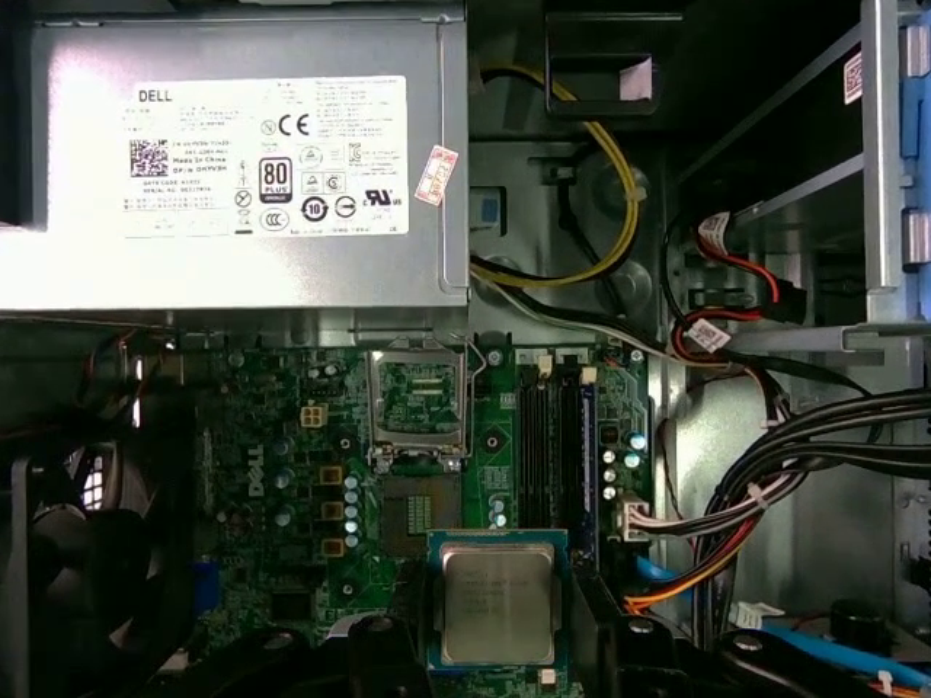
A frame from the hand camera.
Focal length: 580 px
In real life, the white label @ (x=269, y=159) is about 2.9 inches long.
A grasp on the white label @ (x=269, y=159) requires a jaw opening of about 1.6 inches.
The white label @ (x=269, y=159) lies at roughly 6.0 inches from the camera.
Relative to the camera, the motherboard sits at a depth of 11.6 inches.
